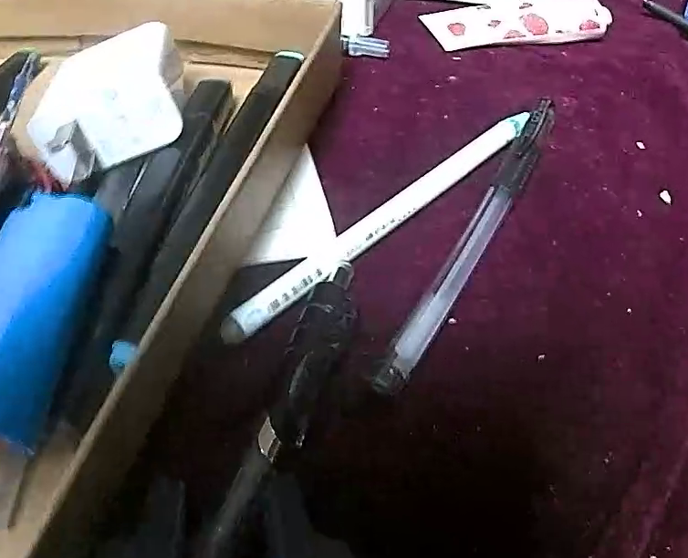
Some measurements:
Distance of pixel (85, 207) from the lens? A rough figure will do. about 5 in
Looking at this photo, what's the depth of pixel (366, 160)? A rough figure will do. about 8 in
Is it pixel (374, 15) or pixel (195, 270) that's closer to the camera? pixel (195, 270)
